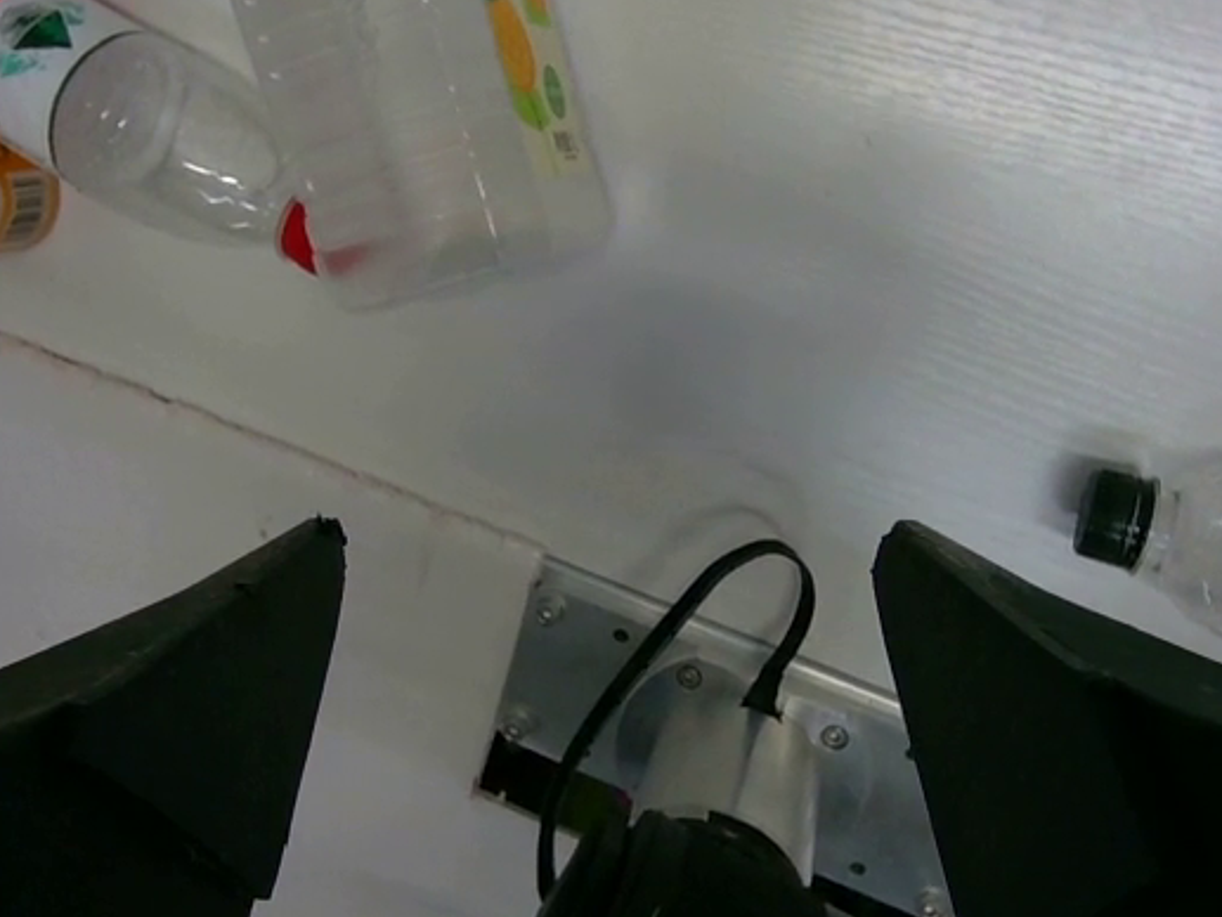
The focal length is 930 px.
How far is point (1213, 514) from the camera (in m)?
0.282
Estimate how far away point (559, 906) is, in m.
0.241
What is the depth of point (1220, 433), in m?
0.299
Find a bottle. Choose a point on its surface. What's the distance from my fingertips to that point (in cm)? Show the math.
Where the fingertips would meet: at (607, 541), depth ≈ 14.9 cm
Bottle: at (112, 105), depth ≈ 31.8 cm
Ahead = object depth − fingertip depth = 31.8 − 14.9 = 16.9 cm
Right of the fingertips ≈ -17.4 cm
Down from the fingertips ≈ -12.6 cm
Distance = √(ahead² + right² + down²) = √(16.9² + (-17.4)² + (-12.6)²) = 27.3 cm
